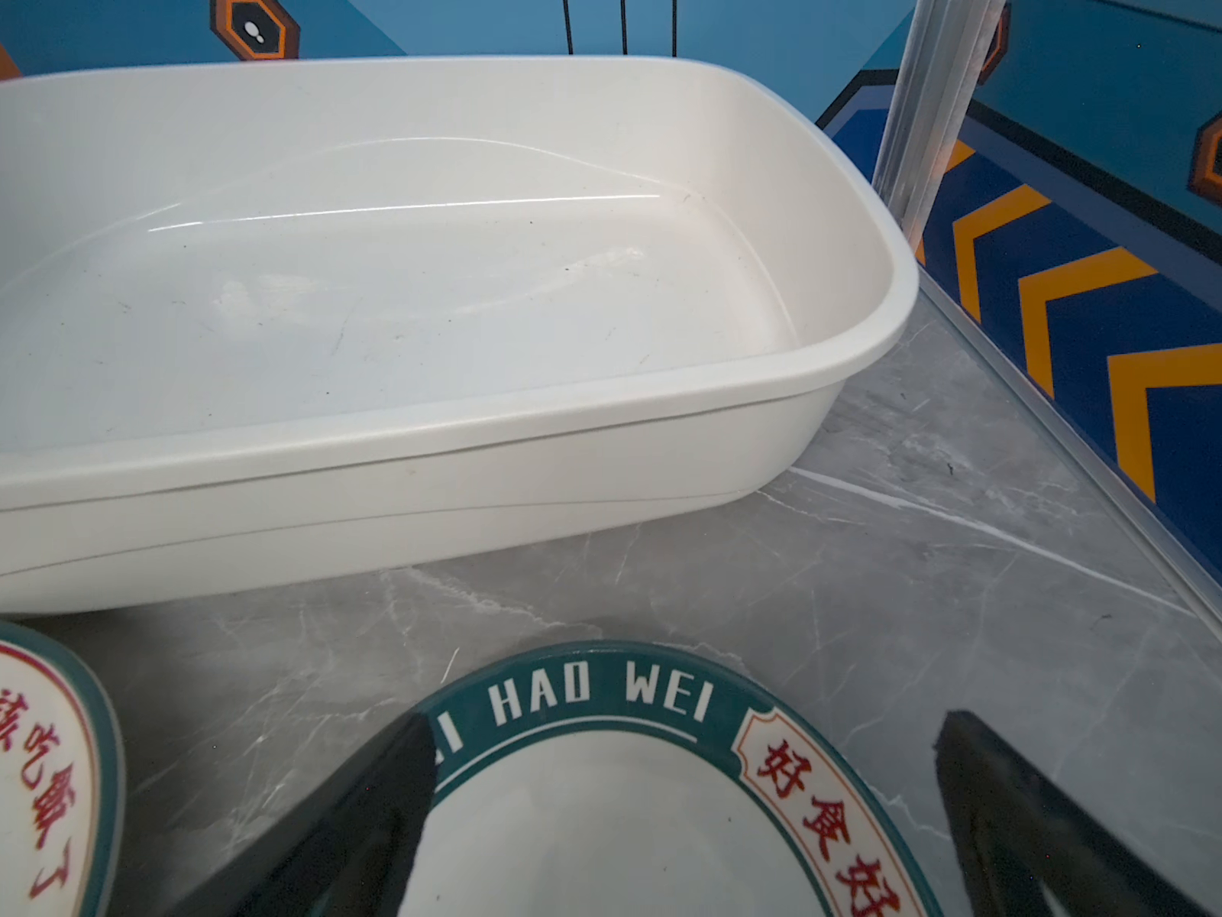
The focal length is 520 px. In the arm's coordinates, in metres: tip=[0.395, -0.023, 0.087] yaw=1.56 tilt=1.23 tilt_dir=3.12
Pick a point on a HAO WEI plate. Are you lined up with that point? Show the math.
HAO WEI plate: at (603, 792)
Where the gripper would land, going straight down: (675, 821)
Error right in the picture ≈ -0.021 m
Error up in the picture ≈ 0.007 m
Picture right, in the arm's axes = (cos(yaw), sin(yaw)) = (cos(1.56), sin(1.56)) = (0.011, 1.000)
Picture up, in the arm's axes = (-sin(yaw), cos(yaw)) = (-1.000, 0.011)
Move = error right × picture right + error up × picture up = -0.021 × (0.011, 1.000) + 0.007 × (-1.000, 0.011) = (-0.007, -0.021) m
Goal = tip + move = (0.395, -0.023) + (-0.007, -0.021) = (0.388, -0.044) m
Length of the move = √((-0.007)² + (-0.021)²) = 0.022 m
Lined up (within 0.02 m)? 0.022 ≥ 0.02, so no
